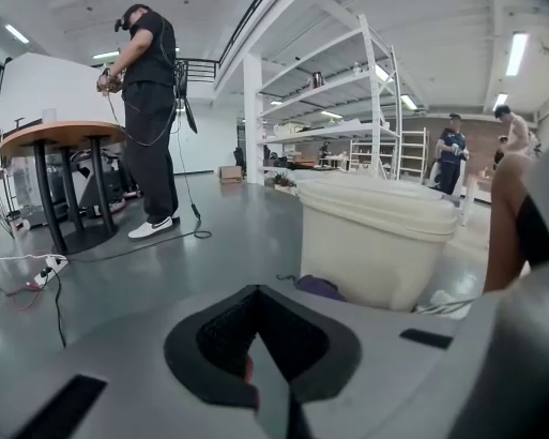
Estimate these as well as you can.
In camera coordinates, the point at (x=273, y=251) has a depth of 33.7 inches.
The point at (x=152, y=239) sits 34.2 inches from the camera.
Along the camera's viewing axis, the point at (x=263, y=87) is 77.3 inches out.
The point at (x=215, y=284) and the point at (x=255, y=154) sit about 94.0 inches from each other.
The point at (x=320, y=217) lies at roughly 11.7 inches from the camera.
